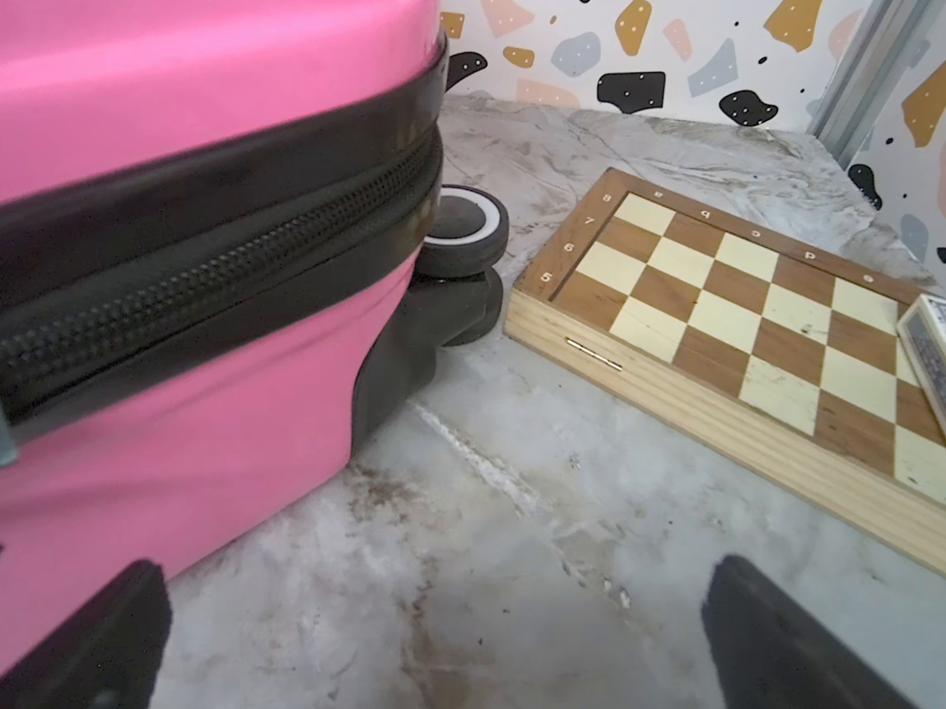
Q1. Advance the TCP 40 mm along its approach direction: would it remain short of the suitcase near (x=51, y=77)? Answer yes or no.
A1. no

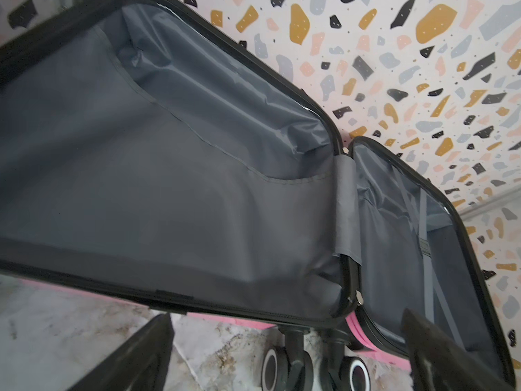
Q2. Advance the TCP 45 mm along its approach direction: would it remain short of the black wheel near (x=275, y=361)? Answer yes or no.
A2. yes

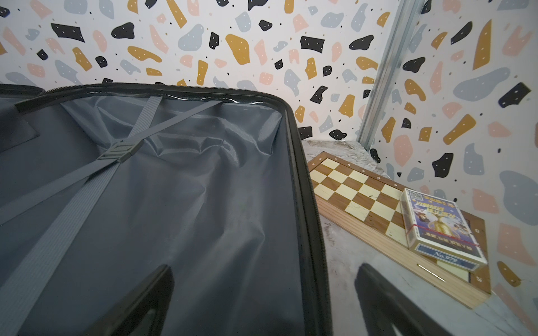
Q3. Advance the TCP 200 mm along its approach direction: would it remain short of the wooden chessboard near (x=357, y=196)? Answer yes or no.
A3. no

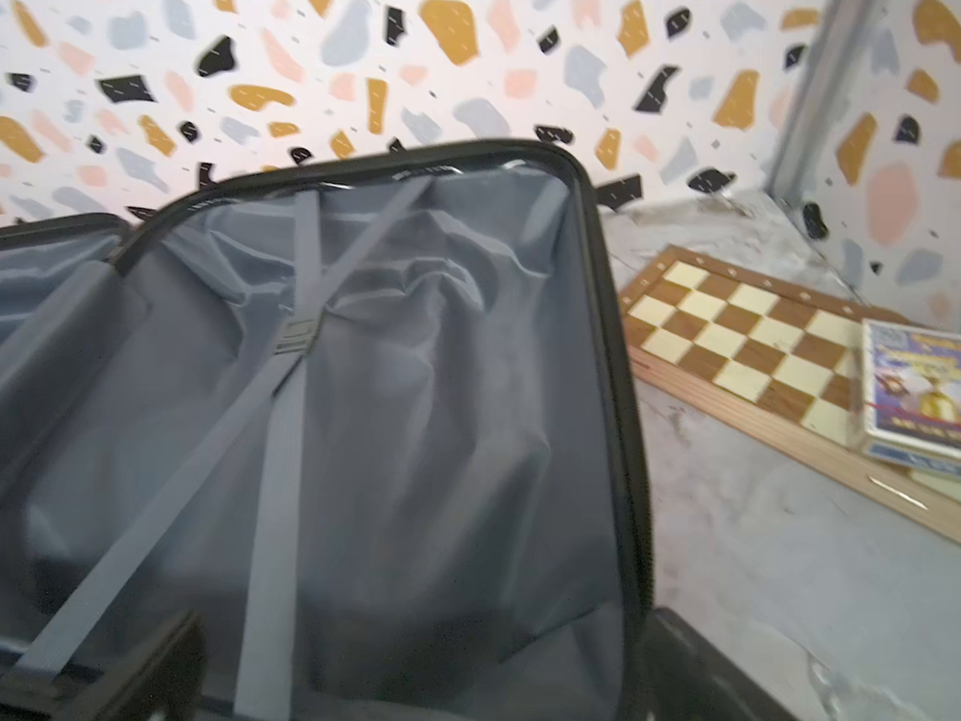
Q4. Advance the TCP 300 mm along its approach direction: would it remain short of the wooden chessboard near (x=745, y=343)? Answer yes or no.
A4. no

